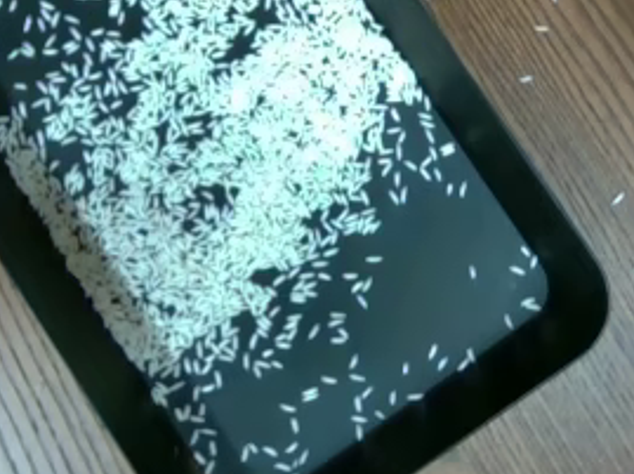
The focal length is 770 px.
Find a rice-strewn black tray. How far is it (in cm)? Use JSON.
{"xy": [269, 449], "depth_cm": 31.6}
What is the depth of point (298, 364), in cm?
31.9
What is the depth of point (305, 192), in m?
0.33
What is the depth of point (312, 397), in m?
0.32
